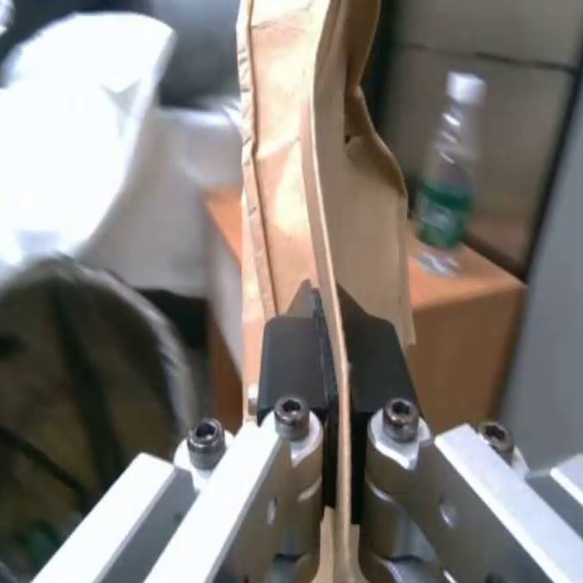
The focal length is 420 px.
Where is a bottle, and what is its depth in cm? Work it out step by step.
Position in the image: (448, 181)
Endpoints: (426, 155), (475, 165)
Size in pixels = √((475 - 426)² + (165 - 155)²) = 50 px
Actual size ≈ 5.8 cm
Depth = focal length · actual size / size in pixels = 420 · 5.8 / 50 = 48.7 cm
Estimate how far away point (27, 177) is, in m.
0.59
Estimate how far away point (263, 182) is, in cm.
16.4
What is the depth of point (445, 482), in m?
0.08
